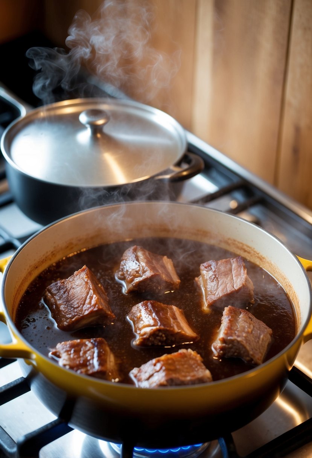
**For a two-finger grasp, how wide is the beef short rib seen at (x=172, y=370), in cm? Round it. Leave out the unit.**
4

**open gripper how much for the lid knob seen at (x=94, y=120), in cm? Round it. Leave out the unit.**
3

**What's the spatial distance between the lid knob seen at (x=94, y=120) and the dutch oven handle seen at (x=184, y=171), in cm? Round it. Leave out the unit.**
13

